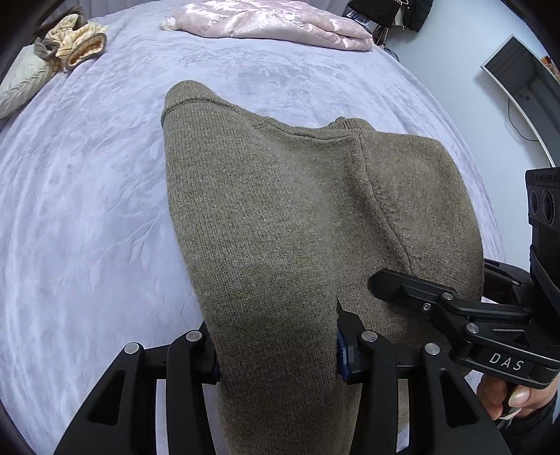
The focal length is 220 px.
In the real scene, pixel (351, 99) and pixel (349, 113) are separated by 5.0 cm, point to point.
Depth comparison of pixel (132, 297) and pixel (202, 291): the farther is pixel (132, 297).
From the lens, pixel (357, 153) is about 14.5 cm away.
